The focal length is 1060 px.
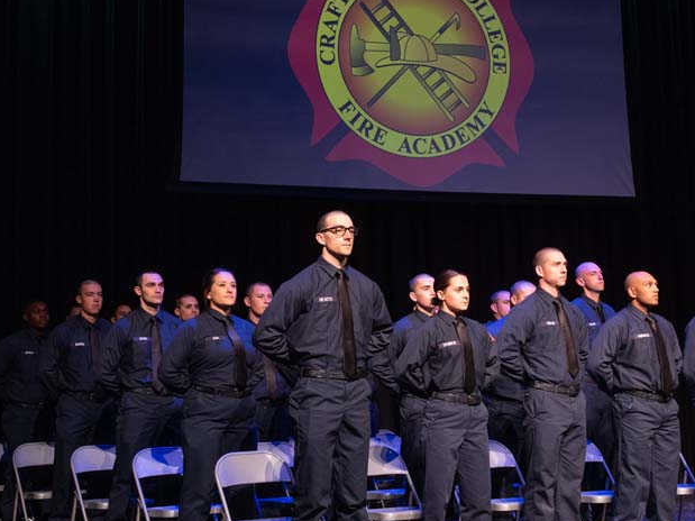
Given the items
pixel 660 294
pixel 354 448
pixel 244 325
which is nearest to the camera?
pixel 354 448

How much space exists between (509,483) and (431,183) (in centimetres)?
309

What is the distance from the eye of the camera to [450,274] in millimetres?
5780

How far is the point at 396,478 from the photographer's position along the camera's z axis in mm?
8045

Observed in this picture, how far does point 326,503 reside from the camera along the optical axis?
509 centimetres

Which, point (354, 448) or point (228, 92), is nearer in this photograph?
point (354, 448)

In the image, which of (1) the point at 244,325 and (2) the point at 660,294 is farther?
(2) the point at 660,294

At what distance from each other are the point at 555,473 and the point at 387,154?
4286 millimetres

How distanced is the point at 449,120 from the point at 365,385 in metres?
4.98

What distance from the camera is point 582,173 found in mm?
10145

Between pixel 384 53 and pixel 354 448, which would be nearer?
pixel 354 448

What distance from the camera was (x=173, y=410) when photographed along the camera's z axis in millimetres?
6767

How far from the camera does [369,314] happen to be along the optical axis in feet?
17.7

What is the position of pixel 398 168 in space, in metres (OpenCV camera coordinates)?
(0.46, -0.82, 9.55)

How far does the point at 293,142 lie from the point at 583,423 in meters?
4.24

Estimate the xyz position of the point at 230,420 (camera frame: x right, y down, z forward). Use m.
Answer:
(-0.64, 0.88, 5.87)

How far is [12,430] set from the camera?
8.22 metres

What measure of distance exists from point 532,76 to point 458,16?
36.6 inches

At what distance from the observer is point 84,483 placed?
317 inches

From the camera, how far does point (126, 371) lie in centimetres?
665

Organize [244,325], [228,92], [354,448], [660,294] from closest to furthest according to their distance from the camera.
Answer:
[354,448] → [244,325] → [228,92] → [660,294]

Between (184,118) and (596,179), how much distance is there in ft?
13.0

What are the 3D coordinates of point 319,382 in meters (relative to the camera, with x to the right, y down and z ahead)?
(-0.14, 0.59, 5.14)
